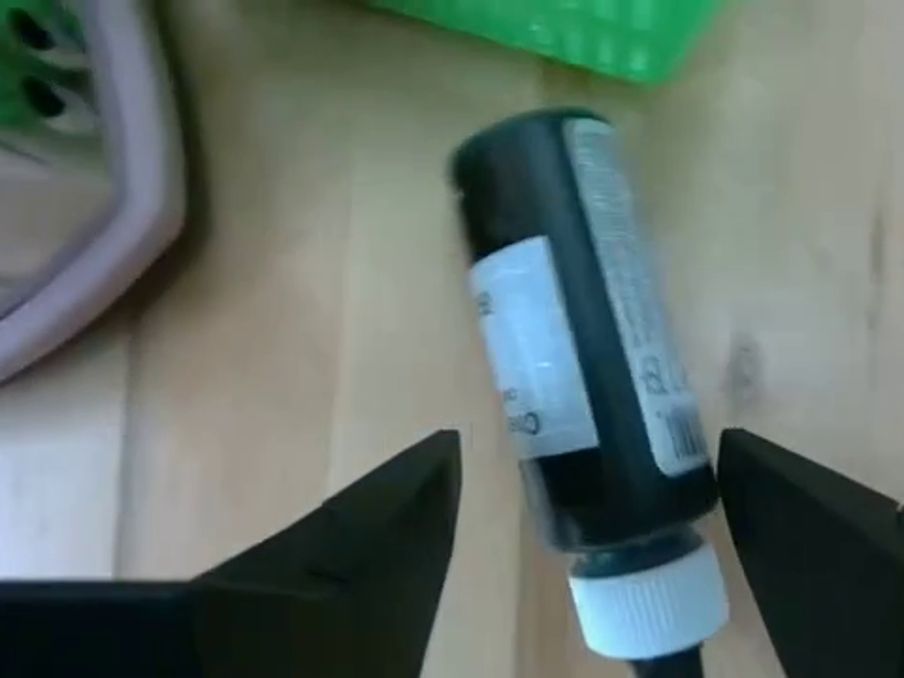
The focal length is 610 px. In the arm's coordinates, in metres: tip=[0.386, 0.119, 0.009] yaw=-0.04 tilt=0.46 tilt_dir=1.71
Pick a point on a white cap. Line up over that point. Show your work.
White cap: at (650, 603)
Where the gripper would land: (594, 451)
Offset right in the picture: about 0.008 m
Offset up in the picture: about -0.023 m
Picture right, in the arm's axes = (cos(yaw), sin(yaw)) = (cos(-0.04), sin(-0.04)) = (0.999, -0.040)
Picture up, in the arm's axes = (-sin(yaw), cos(yaw)) = (0.040, 0.999)
Move = offset right * picture right + offset up * picture up = 0.008 * (0.999, -0.040) + (-0.023) * (0.040, 0.999) = (0.007, -0.023) m
Goal = tip + move = (0.386, 0.119) + (0.007, -0.023) = (0.393, 0.096) m
Length of the move = sqrt(0.007^2 + (-0.023)^2) = 0.024 m
Lined up to begin with (within 0.02 m)? 0.024 >= 0.02, so no
